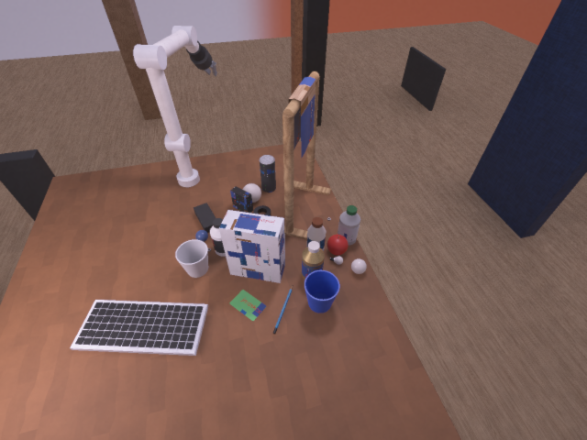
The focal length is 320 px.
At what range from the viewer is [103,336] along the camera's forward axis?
0.775 metres

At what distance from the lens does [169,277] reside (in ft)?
2.999

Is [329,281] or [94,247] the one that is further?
[94,247]

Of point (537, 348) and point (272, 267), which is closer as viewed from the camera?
point (272, 267)

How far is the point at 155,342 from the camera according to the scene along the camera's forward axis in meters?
0.766

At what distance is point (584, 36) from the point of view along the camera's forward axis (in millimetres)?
1512

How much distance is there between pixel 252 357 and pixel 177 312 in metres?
0.231

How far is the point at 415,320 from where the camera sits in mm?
1670

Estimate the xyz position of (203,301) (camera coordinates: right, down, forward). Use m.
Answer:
(-0.243, 0.219, 0.862)

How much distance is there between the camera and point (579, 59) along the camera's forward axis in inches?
61.09

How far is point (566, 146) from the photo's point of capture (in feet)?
5.520

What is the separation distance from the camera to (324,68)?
2.639 meters

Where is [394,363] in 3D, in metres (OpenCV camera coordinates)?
(0.238, 0.337, 0.750)

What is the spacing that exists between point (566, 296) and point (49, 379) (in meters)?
2.314

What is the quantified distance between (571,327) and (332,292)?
1.596m

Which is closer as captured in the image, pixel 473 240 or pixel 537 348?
pixel 537 348

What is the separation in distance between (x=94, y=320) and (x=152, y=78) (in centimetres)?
67.0
